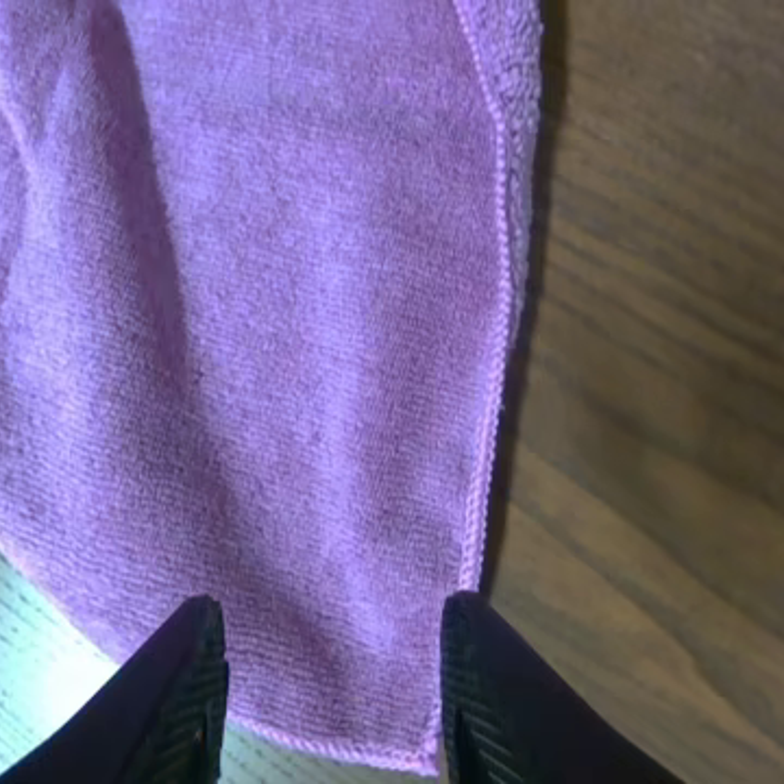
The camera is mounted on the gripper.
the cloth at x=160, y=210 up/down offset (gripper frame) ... 34 mm up
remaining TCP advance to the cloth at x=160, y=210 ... 131 mm
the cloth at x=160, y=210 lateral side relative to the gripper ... left
